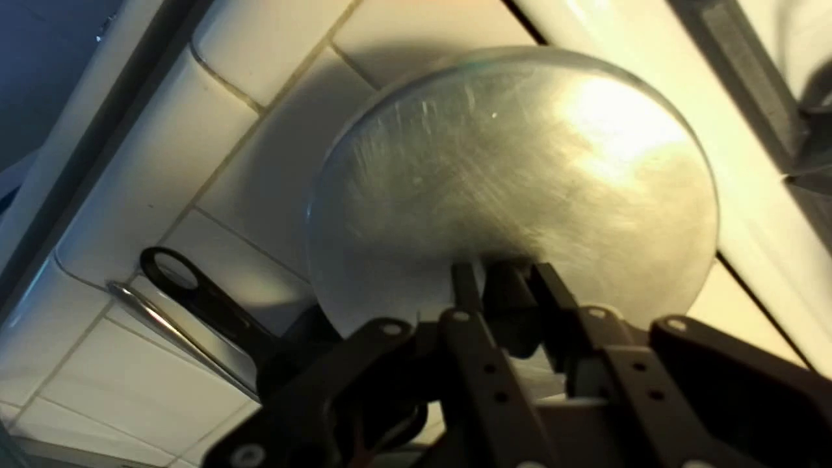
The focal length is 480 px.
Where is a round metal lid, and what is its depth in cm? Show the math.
Position in the image: (524, 156)
Edges: (314, 194), (712, 183)
Size in the image = √((712 − 314)² + (194 − 183)²) = 398 px
Real size ≈ 13.2 cm
Depth = focal length × real size / size in the image = 480 × 13.2 / 398 = 15.9 cm
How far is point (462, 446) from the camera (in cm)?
8.5
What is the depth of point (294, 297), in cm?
27.3
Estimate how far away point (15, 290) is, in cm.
35.4
